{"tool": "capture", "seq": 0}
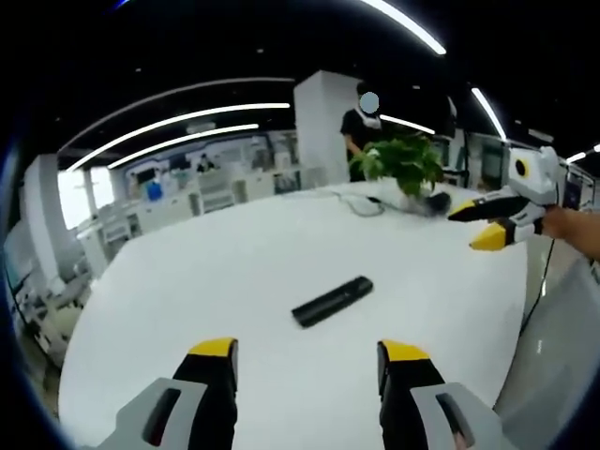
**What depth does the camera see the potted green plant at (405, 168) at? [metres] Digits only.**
0.61

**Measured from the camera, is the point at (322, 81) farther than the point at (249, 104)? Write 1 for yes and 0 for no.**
0

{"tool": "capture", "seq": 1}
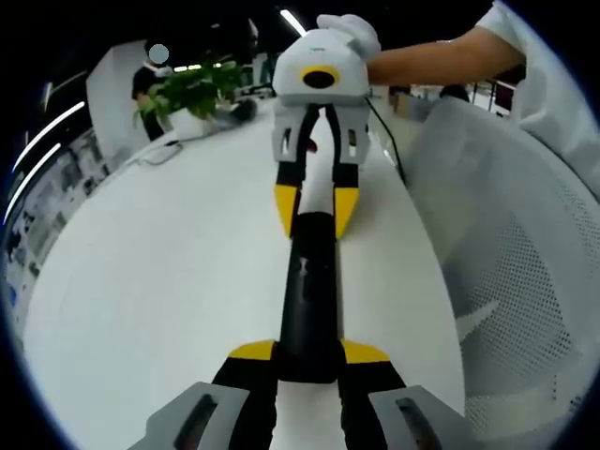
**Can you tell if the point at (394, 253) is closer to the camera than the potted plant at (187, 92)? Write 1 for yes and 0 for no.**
1

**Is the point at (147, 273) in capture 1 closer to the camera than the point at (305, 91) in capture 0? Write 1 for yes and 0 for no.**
1

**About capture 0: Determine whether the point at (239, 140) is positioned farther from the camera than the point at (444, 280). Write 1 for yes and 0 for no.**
1

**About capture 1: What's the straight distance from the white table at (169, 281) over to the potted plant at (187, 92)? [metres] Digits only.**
0.57

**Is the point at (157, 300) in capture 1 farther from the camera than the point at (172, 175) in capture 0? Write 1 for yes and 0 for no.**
0

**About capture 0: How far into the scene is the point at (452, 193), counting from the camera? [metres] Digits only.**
1.04

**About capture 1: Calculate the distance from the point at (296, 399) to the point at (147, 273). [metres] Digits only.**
0.20

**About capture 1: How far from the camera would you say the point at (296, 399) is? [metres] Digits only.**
0.10

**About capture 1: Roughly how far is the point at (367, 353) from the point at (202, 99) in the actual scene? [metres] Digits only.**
0.70

